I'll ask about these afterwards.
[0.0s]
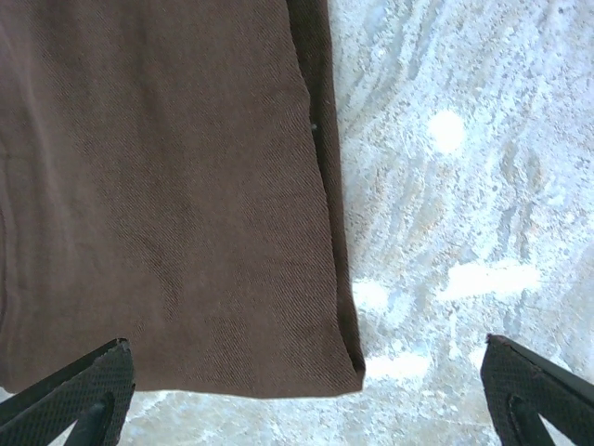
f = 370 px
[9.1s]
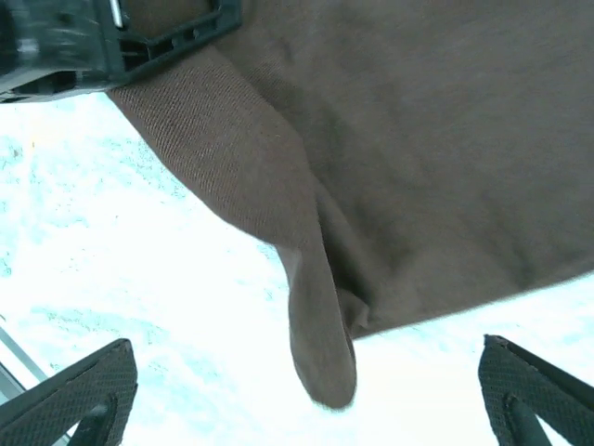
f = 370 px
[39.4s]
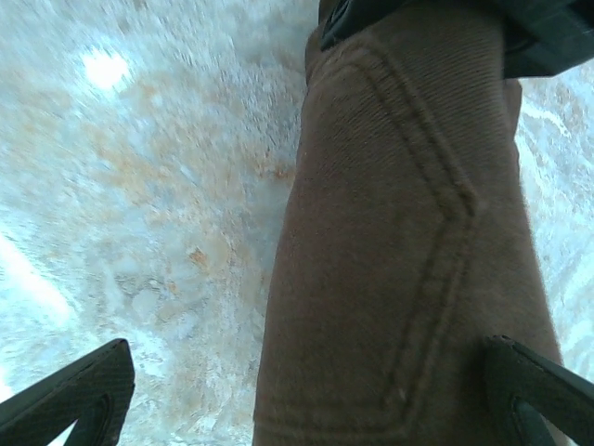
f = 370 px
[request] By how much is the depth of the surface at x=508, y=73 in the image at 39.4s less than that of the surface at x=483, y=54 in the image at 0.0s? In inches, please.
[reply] 2 inches
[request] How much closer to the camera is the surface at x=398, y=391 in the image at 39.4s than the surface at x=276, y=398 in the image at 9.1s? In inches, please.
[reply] 4 inches
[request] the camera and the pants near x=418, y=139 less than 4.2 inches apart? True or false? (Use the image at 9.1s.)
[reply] False
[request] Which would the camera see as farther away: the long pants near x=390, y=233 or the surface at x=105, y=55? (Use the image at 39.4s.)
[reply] The surface at x=105, y=55
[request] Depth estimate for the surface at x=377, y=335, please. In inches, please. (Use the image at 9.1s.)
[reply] Around 8 inches
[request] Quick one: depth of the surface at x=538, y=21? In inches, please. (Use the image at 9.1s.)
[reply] Around 7 inches
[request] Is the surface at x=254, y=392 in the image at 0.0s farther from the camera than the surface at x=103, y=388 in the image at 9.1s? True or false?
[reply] True
